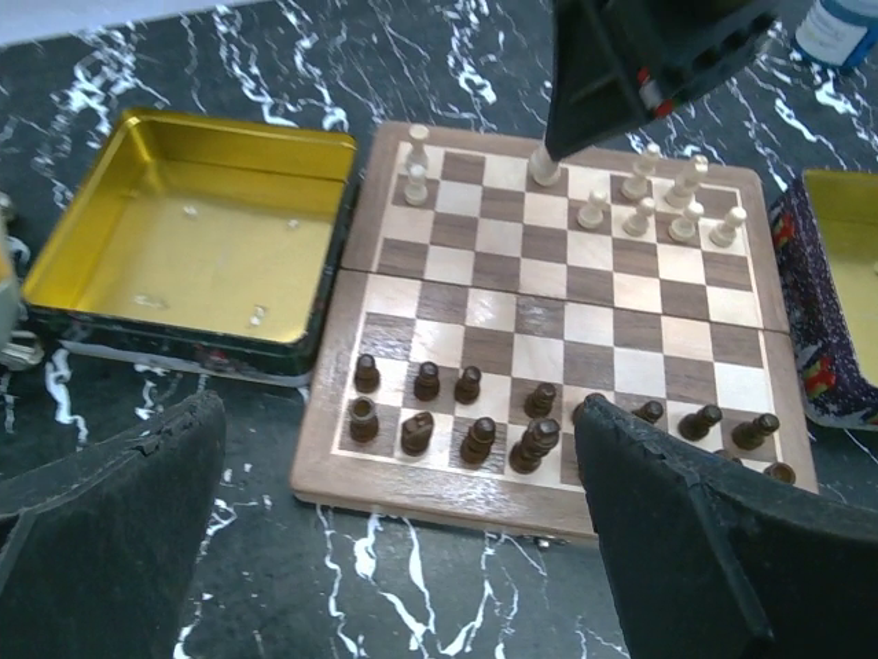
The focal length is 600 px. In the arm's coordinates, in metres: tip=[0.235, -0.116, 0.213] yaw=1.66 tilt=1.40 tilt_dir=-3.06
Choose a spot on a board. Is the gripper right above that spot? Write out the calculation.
Board: at (526, 296)
Spot straight below the gripper: (386, 553)
Error right in the picture ≈ 0.086 m
Error up in the picture ≈ 0.152 m
Picture right, in the arm's axes = (cos(yaw), sin(yaw)) = (cos(1.66), sin(1.66)) = (-0.089, 0.996)
Picture up, in the arm's axes = (-sin(yaw), cos(yaw)) = (-0.996, -0.089)
Move = error right × picture right + error up × picture up = 0.086 × (-0.089, 0.996) + 0.152 × (-0.996, -0.089) = (-0.159, 0.072) m
New position = tip + move = (0.235, -0.116) + (-0.159, 0.072) = (0.076, -0.044) m
Length of the move = √((-0.159)² + 0.072²) = 0.175 m
Lined up (within 0.02 m)? 0.175 ≥ 0.02, so no
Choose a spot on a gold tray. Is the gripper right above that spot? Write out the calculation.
Gold tray: at (186, 246)
Spot straight below the gripper: (386, 553)
Error right in the picture ≈ -0.145 m
Error up in the picture ≈ 0.202 m
Picture right, in the arm's axes = (cos(yaw), sin(yaw)) = (cos(1.66), sin(1.66)) = (-0.089, 0.996)
Picture up, in the arm's axes = (-sin(yaw), cos(yaw)) = (-0.996, -0.089)
Move = error right × picture right + error up × picture up = -0.145 × (-0.089, 0.996) + 0.202 × (-0.996, -0.089) = (-0.188, -0.162) m
New position = tip + move = (0.235, -0.116) + (-0.188, -0.162) = (0.047, -0.278) m
Length of the move = √((-0.188)² + (-0.162)²) = 0.248 m
Lined up (within 0.02 m)? 0.248 ≥ 0.02, so no
